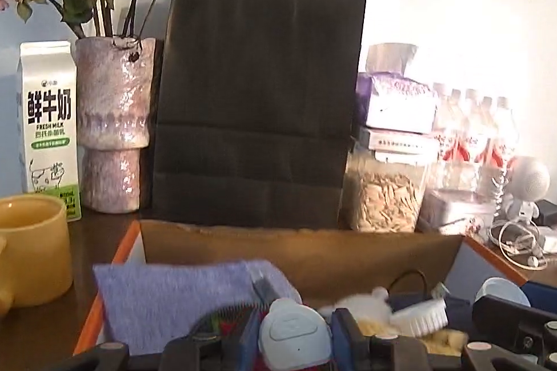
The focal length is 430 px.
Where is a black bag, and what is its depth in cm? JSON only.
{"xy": [259, 101], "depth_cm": 52.9}
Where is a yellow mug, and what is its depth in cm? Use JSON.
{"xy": [25, 258], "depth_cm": 30.4}
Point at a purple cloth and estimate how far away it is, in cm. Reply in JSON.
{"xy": [179, 295], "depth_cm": 26.2}
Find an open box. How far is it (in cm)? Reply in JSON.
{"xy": [299, 241], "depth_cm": 38.5}
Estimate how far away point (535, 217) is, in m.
0.70
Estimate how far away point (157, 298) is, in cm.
25.0
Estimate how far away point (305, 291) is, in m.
0.41
